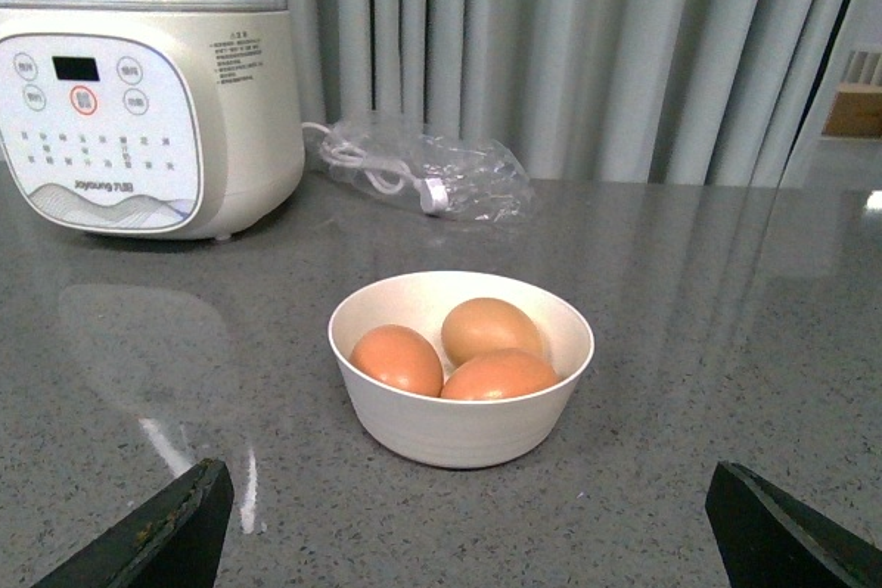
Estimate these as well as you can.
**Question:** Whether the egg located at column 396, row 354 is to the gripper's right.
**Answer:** nope

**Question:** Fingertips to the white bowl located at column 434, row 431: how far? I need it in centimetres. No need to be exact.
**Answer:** 13 cm

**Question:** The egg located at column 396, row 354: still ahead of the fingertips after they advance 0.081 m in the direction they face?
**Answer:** yep

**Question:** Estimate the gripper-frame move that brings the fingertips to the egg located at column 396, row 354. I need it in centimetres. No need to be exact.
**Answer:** left by 2 cm / down by 6 cm / forward by 14 cm

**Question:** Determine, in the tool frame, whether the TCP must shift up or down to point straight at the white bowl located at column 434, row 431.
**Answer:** down

